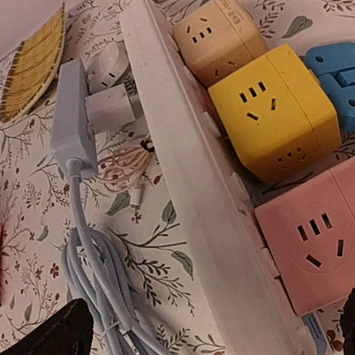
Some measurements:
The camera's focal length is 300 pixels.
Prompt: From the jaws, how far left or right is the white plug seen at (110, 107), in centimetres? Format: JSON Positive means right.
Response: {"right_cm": -9.4}

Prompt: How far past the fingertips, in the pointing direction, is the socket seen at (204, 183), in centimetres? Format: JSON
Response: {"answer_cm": 6.2}

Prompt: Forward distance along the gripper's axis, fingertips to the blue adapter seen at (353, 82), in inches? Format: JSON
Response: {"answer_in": 4.7}

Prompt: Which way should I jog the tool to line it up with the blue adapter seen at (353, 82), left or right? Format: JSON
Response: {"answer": "right"}

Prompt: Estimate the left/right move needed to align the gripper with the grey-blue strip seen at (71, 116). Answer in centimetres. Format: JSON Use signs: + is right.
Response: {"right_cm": -11.7}

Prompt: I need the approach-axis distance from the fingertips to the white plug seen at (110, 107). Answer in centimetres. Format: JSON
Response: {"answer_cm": 19.4}

